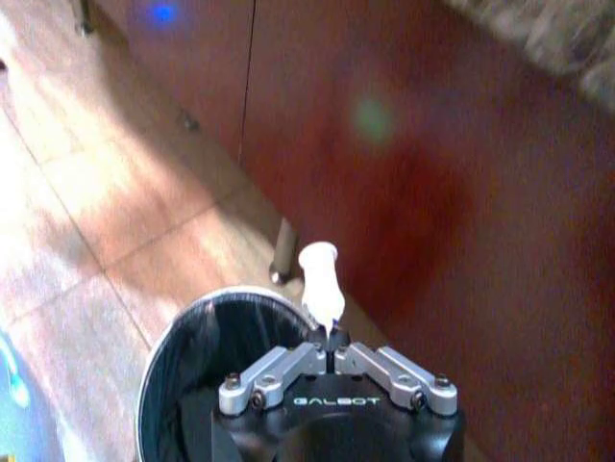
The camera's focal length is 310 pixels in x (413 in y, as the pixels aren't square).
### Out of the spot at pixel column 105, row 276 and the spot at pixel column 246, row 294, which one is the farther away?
the spot at pixel column 105, row 276

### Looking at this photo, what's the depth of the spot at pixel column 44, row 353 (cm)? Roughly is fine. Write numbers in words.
fifty-seven centimetres

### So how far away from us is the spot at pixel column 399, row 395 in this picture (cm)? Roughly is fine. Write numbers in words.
twelve centimetres

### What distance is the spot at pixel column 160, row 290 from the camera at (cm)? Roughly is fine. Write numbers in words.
sixty-nine centimetres

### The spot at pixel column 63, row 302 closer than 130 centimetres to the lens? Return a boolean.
true

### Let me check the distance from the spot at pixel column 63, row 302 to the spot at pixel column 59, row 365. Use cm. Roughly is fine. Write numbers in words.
ten centimetres

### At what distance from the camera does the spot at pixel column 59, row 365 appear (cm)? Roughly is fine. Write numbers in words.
fifty-six centimetres

